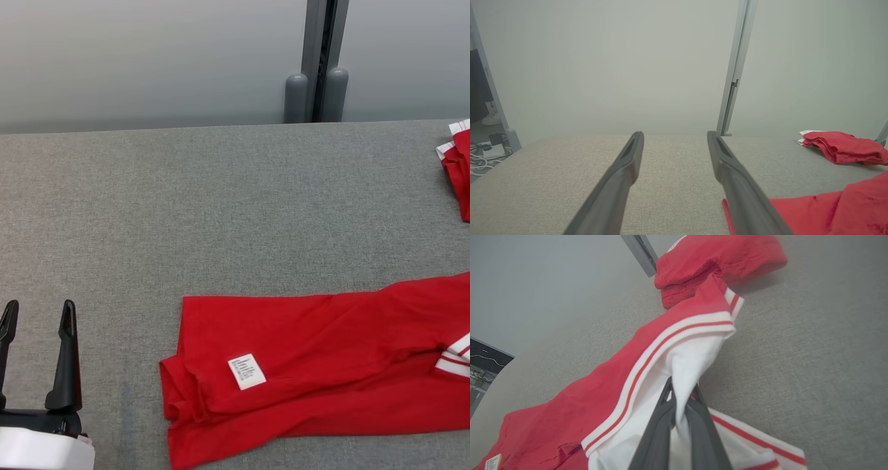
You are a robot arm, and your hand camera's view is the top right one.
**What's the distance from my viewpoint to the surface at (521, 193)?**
The z-distance from the camera to the surface at (521, 193) is 9.7in.

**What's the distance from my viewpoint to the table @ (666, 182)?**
The z-distance from the camera to the table @ (666, 182) is 11.1in.

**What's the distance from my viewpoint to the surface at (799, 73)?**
The z-distance from the camera to the surface at (799, 73) is 28.8in.

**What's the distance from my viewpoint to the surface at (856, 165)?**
The z-distance from the camera to the surface at (856, 165) is 14.9in.

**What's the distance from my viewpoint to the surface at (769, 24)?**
The z-distance from the camera to the surface at (769, 24) is 25.3in.

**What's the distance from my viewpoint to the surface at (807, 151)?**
The z-distance from the camera to the surface at (807, 151) is 16.9in.

